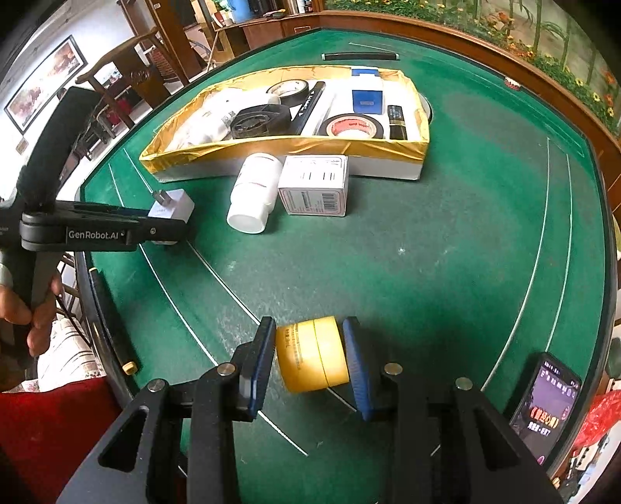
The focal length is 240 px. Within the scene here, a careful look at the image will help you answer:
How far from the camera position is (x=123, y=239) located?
11.1cm

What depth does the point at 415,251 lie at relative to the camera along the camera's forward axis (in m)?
0.160

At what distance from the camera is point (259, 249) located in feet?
0.590

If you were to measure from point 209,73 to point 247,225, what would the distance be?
0.496 m

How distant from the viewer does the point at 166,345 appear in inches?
6.25

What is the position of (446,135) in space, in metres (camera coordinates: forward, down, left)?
(0.205, -0.138, -0.150)

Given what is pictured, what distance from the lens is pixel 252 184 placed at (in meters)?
0.166

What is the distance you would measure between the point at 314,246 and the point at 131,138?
475 millimetres

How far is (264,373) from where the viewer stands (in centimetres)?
8.1

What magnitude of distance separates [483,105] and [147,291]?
0.487 metres

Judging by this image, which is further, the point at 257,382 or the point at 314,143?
the point at 314,143

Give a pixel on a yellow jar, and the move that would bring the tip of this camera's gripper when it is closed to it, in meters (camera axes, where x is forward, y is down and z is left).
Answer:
(311, 353), offset (-0.025, 0.006, 0.000)

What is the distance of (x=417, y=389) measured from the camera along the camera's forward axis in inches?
2.44

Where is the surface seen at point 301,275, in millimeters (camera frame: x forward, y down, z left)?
(166, 10, 6)

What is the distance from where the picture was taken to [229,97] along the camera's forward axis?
0.244 metres

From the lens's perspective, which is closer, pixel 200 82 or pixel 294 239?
pixel 294 239

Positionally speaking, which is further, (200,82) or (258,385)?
(200,82)

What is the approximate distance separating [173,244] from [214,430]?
0.191 m
